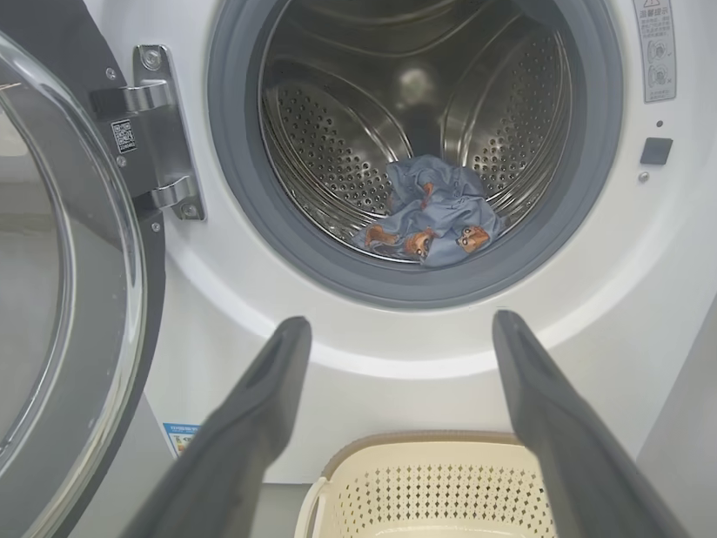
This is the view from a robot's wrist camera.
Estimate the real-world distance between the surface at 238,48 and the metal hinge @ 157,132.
approx. 9.1 cm
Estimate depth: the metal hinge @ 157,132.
approx. 35.1 cm
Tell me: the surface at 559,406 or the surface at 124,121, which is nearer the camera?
the surface at 559,406
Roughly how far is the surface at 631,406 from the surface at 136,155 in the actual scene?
approx. 53.9 cm
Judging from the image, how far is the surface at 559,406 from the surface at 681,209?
approx. 36.5 cm
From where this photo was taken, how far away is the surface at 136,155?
approx. 33.2 cm
